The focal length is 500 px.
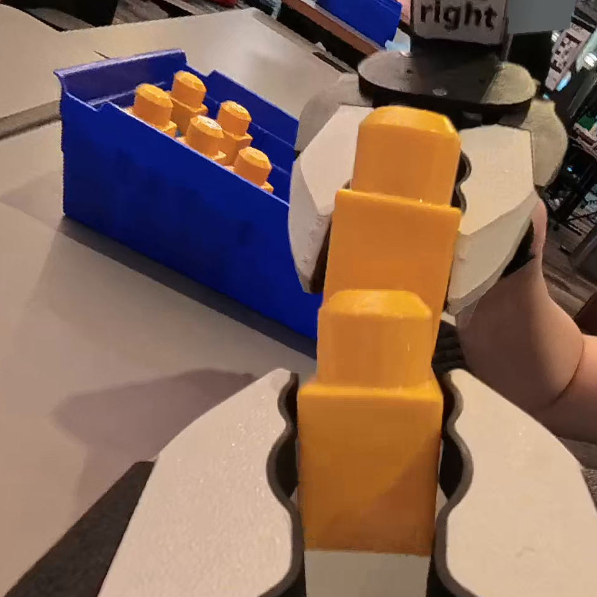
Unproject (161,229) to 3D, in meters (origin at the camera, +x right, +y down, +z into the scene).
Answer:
(-0.101, -0.045, 0.433)

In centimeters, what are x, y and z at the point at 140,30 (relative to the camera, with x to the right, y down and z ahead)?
(-26.0, -44.7, 106.7)

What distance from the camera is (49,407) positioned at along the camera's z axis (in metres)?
0.292

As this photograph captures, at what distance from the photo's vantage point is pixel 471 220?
0.486ft

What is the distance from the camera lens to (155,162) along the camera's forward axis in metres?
0.402

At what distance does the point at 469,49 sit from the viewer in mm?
239

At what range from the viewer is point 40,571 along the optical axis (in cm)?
7.1

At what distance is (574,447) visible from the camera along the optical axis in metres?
1.511

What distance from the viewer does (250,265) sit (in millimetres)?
430

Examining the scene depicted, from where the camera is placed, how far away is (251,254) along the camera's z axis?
425 millimetres

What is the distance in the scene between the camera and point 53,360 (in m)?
0.321
